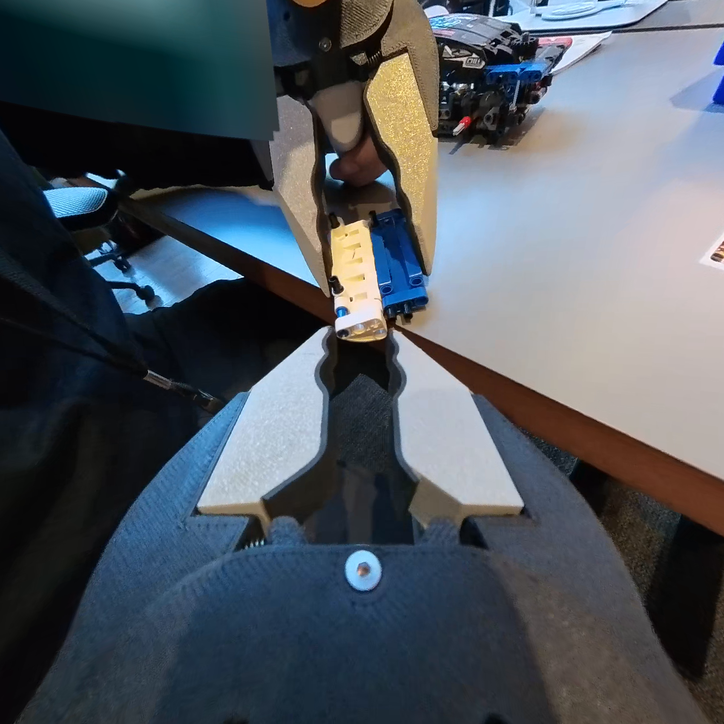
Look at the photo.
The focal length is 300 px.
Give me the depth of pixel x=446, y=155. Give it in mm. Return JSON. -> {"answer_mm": 266}
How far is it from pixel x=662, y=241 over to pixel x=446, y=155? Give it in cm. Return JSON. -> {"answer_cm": 17.8}
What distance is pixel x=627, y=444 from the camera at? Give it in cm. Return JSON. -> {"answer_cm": 11.2}
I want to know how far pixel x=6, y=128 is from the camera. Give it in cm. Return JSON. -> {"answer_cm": 23.8}
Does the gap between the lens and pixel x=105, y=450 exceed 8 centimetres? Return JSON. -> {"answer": true}
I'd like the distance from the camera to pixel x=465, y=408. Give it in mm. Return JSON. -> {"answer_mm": 89}
